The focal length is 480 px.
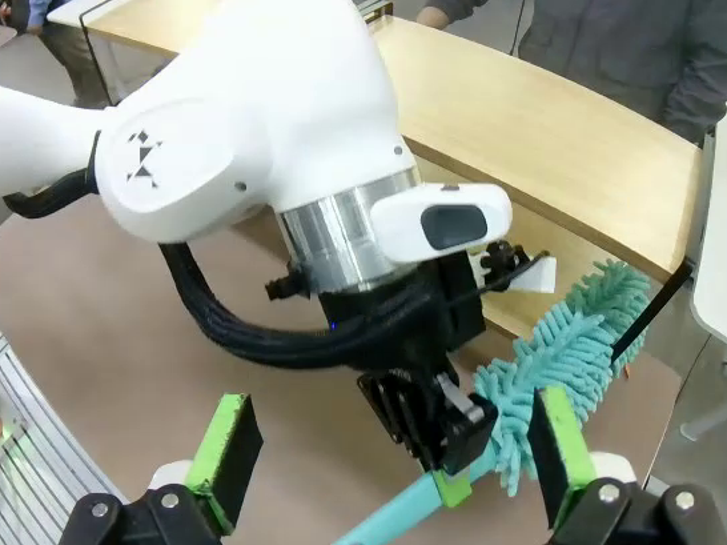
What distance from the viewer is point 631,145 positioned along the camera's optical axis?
39.4 cm

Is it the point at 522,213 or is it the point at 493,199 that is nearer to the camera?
the point at 493,199

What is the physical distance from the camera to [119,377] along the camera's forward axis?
622mm

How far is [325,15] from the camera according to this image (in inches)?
9.14

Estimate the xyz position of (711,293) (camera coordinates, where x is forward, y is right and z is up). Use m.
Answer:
(0.708, 0.628, -0.036)

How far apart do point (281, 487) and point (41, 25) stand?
2.442 meters

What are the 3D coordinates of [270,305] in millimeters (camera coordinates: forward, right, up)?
(689, -135, -48)

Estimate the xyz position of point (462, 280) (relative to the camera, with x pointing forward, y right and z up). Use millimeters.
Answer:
(285, 60, -5)

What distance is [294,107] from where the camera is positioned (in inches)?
9.29

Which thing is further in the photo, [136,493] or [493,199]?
[136,493]

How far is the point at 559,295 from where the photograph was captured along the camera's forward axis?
19.71 inches

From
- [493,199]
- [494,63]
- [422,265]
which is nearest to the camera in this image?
[493,199]

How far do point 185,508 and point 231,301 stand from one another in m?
0.626

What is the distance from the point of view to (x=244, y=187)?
0.253 meters

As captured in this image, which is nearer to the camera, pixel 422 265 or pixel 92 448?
pixel 422 265

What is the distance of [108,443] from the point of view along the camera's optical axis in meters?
0.564

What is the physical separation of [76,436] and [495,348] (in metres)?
0.606

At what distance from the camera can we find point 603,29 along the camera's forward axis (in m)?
0.645

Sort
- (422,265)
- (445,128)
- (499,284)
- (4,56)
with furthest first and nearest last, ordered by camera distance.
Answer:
1. (4,56)
2. (445,128)
3. (499,284)
4. (422,265)

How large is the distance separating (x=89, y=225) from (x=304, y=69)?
2.408 ft

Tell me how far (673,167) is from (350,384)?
0.461 metres

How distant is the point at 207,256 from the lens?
2.442ft

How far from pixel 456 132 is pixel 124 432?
556mm
